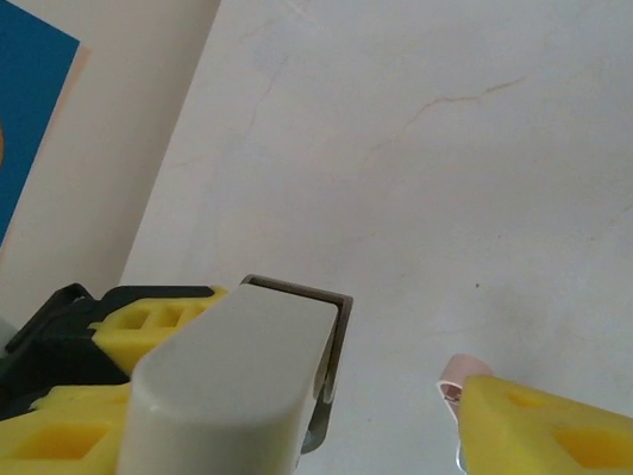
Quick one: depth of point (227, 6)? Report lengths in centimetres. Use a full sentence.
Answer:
Point (227, 6) is at a depth of 64.3 cm.
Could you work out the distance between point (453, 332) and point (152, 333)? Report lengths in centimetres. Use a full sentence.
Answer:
The direct distance between point (453, 332) and point (152, 333) works out to 19.4 cm.
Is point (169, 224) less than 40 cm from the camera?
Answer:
No
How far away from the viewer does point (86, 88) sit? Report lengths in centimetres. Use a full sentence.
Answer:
Point (86, 88) appears at a camera distance of 63.0 cm.
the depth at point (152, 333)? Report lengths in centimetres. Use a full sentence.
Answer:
Point (152, 333) appears at a camera distance of 14.0 cm.
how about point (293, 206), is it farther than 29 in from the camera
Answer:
No
